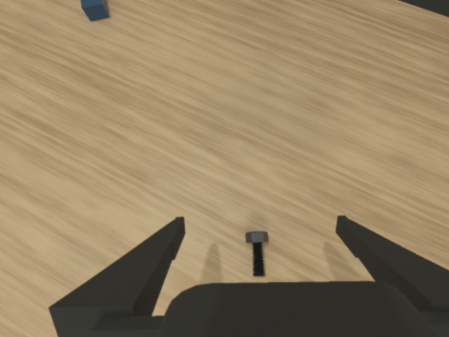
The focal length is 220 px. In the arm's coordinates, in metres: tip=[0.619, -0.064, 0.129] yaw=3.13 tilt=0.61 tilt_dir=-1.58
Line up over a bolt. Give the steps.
Bolt: pixel (257, 251)
Where the gripper would land if lowered straight down: (253, 231)
Offset right in the picture ~ 0.003 m
Offset up in the picture ~ -0.018 m
Picture right, in the arm's axes = (cos(yaw), sin(yaw)) = (cos(3.13), sin(3.13)) = (-1.000, 0.012)
Picture up, in the arm's axes = (-sin(yaw), cos(yaw)) = (-0.012, -1.000)
Move = offset right * picture right + offset up * picture up = 0.003 * (-1.000, 0.012) + (-0.018) * (-0.012, -1.000) = (-0.003, 0.018) m
New position = tip + move = (0.619, -0.064) + (-0.003, 0.018) = (0.616, -0.046) m
Length of the move = sqrt((-0.003)**2 + 0.018**2) = 0.018 m
Already lined up (within 0.02 m)? 0.018 < 0.02, so yes
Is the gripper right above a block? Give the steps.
Block: pixel (93, 2)
Where the gripper would land if lowered straight down: (253, 231)
Offset right in the picture ~ -0.197 m
Offset up in the picture ~ 0.288 m
Picture right, in the arm's axes = (cos(yaw), sin(yaw)) = (cos(3.13), sin(3.13)) = (-1.000, 0.012)
Picture up, in the arm's axes = (-sin(yaw), cos(yaw)) = (-0.012, -1.000)
Move = offset right * picture right + offset up * picture up = -0.197 * (-1.000, 0.012) + 0.288 * (-0.012, -1.000) = (0.194, -0.290) m
New position = tip + move = (0.619, -0.064) + (0.194, -0.290) = (0.813, -0.354) m
Length of the move = sqrt(0.194**2 + (-0.290)**2) = 0.349 m
Lined up (within 0.02 m)? 0.349 >= 0.02, so no
